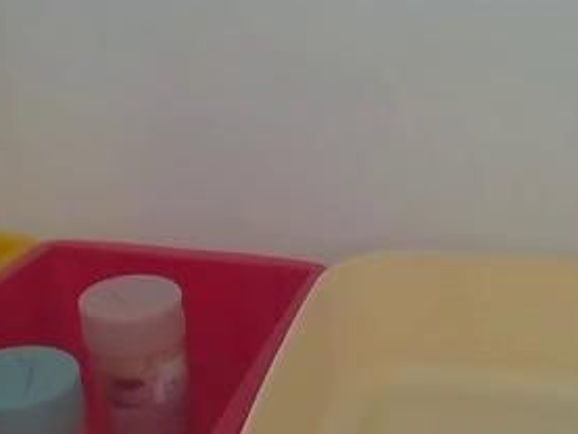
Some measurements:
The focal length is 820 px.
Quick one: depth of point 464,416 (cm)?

42.3

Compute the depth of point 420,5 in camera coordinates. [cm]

43.5

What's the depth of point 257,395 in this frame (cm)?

30.2

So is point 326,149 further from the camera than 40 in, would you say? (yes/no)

no

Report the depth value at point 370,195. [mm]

487

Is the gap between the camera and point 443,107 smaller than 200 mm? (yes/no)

no

